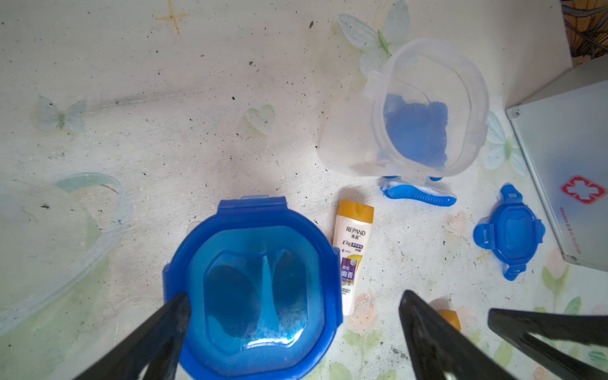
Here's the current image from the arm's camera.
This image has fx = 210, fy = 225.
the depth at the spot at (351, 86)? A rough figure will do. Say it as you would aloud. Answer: Two hundred seventy-three millimetres.
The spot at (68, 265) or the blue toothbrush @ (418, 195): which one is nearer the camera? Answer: The spot at (68, 265).
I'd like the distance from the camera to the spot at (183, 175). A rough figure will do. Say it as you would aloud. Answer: Two hundred thirty-two millimetres.
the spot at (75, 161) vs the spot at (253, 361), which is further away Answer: The spot at (75, 161).
